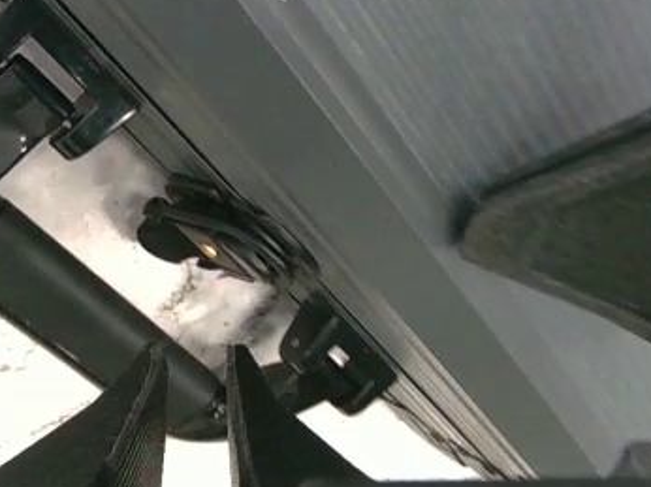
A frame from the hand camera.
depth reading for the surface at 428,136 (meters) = 0.150
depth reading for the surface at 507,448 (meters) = 0.207
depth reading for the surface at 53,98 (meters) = 0.159
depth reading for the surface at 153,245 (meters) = 0.205
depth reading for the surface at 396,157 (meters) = 0.147
